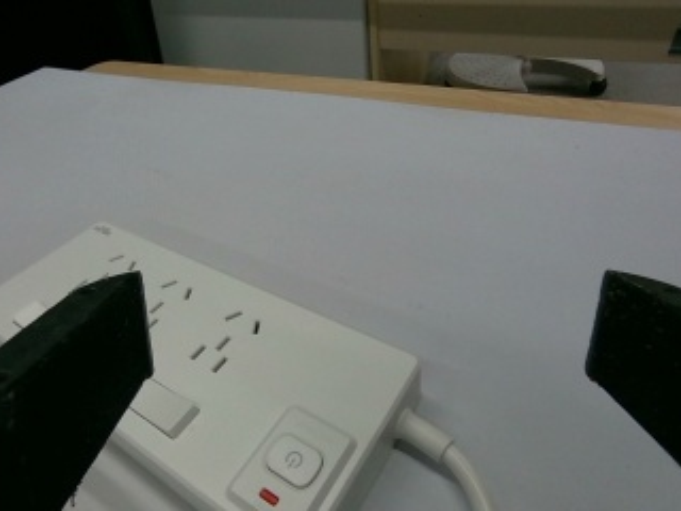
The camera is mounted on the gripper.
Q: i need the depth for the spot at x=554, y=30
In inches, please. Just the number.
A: 48.7
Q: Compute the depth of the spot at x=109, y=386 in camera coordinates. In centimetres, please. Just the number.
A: 7.7
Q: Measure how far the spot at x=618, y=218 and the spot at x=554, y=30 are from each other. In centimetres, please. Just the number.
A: 118.7
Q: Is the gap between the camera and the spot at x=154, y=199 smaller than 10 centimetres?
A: No.
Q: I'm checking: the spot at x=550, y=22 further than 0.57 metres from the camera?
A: Yes.
